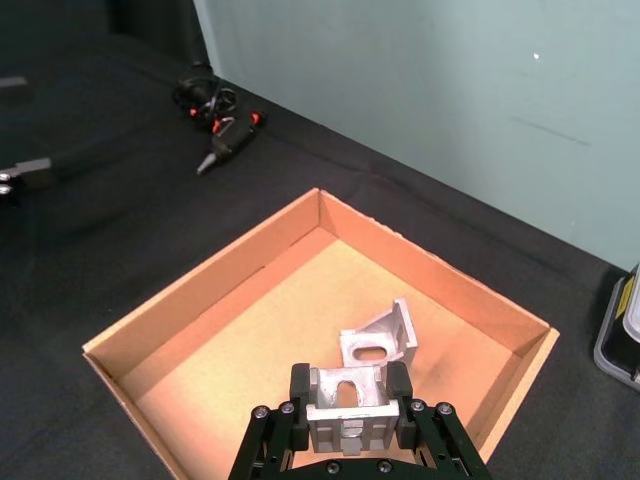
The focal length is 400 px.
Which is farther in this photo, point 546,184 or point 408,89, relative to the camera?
point 408,89

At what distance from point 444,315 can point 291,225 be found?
136 mm

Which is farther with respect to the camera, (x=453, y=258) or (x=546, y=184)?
(x=546, y=184)

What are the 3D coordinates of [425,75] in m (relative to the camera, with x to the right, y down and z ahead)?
(0.173, -0.270, 0.640)

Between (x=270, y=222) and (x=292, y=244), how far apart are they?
41 mm

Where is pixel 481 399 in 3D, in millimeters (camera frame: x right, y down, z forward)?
(102, 100, 246)

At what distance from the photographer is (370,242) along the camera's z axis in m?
0.31

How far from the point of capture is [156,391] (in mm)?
247

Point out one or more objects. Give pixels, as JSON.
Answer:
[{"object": "held iron", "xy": [347, 410]}]

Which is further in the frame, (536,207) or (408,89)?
(408,89)

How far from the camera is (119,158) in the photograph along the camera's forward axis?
1.381 ft

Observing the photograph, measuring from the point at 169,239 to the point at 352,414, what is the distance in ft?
0.84

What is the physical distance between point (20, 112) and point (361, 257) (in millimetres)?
470

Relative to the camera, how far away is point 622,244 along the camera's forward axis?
22.33 inches

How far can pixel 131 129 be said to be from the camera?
18.10 inches

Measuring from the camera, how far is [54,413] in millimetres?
238

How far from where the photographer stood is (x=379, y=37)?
0.66 meters

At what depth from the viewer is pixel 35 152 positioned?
42.8 cm
